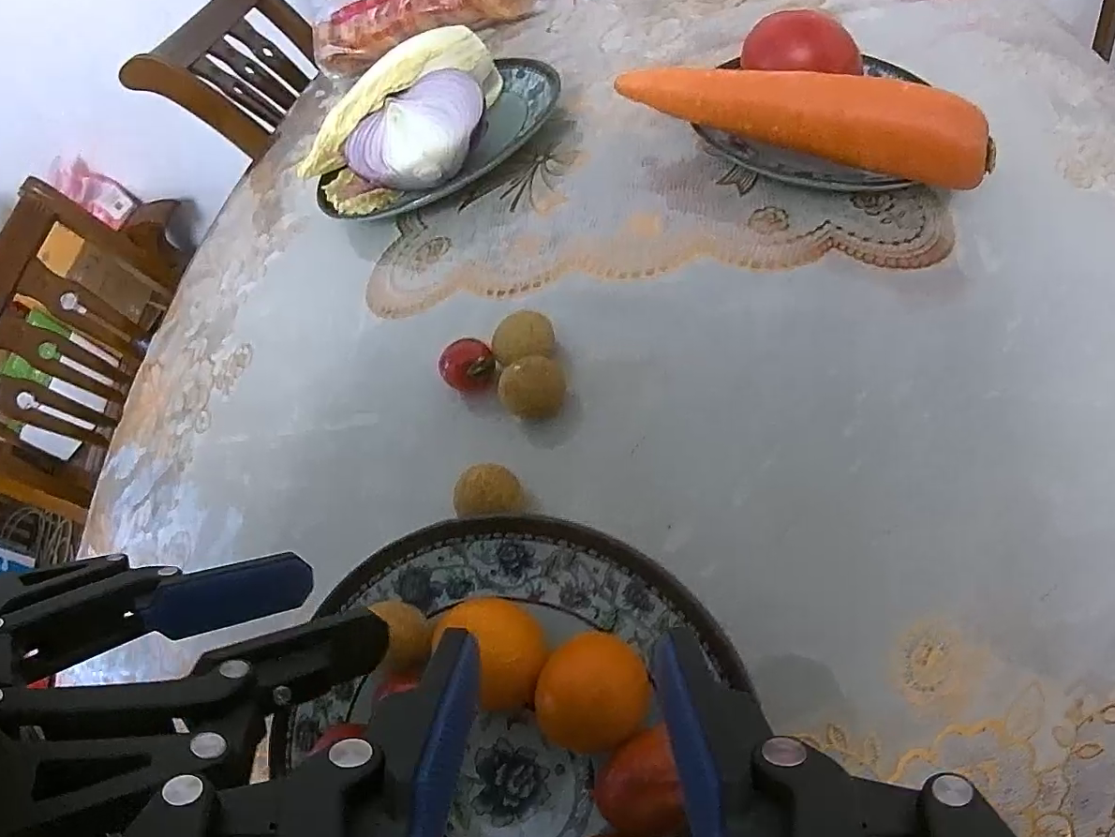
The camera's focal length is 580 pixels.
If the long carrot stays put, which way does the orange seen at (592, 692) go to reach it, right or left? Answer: right
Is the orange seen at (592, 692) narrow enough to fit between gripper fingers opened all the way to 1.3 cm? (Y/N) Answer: N
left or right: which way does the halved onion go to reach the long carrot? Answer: right
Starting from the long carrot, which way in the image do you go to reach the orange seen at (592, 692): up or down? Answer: down
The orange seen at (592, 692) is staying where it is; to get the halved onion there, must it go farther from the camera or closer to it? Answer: closer
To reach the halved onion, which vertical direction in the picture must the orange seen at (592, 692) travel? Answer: up
